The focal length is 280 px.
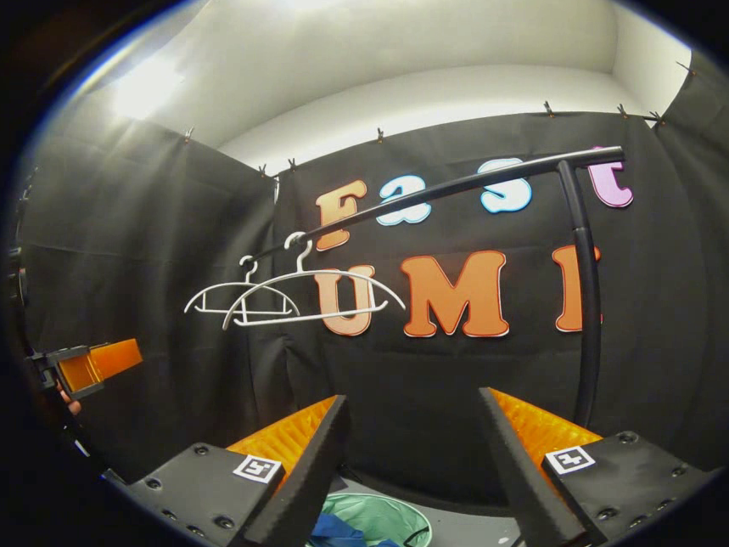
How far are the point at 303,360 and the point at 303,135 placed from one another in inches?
71.41

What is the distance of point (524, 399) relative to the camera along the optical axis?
0.647 metres

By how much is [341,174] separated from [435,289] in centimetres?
76.7

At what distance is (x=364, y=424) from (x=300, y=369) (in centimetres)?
41.9

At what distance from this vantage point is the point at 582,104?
711 mm

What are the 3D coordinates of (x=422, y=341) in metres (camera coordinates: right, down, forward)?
(0.192, 0.260, 0.875)

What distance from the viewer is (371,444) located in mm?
921

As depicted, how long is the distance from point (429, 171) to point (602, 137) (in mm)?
729

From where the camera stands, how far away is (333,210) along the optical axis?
1.194 m

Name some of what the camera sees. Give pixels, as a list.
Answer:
- blue clothes (348, 541)
- hamper (403, 520)

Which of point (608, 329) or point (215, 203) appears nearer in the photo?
point (608, 329)

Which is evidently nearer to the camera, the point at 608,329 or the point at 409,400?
the point at 608,329

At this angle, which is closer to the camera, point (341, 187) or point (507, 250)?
point (507, 250)

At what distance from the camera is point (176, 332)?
0.849 metres

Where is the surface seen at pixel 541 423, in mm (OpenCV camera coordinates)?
(78, 79, 86)

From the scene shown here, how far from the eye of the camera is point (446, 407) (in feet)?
2.566

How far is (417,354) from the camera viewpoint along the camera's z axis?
87.4 cm

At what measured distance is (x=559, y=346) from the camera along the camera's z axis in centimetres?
62.0
